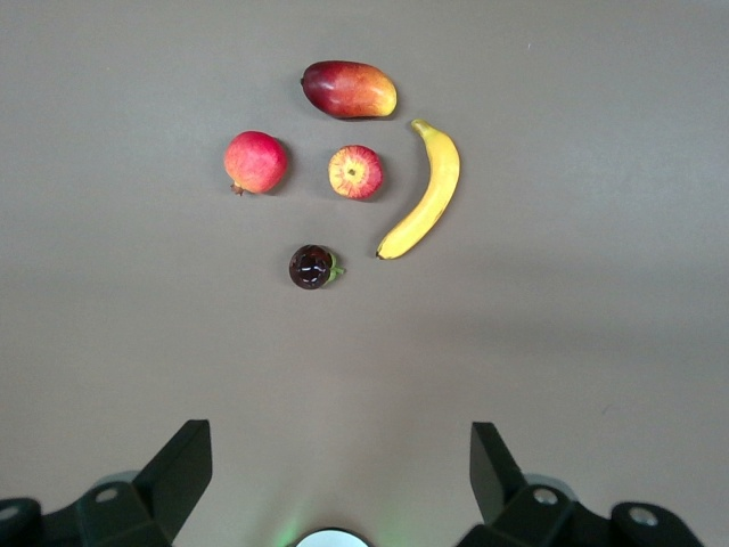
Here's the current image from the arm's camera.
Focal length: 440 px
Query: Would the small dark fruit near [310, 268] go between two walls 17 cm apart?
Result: Yes.
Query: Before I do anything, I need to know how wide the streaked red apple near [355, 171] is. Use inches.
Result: 2.7 in.
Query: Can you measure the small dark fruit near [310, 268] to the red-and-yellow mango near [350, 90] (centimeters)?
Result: 23.0 cm.
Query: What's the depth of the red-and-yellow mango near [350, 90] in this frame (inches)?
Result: 21.3 in.
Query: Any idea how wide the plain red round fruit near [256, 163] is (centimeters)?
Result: 7.8 cm.
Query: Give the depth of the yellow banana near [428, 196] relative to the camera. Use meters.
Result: 0.580 m.
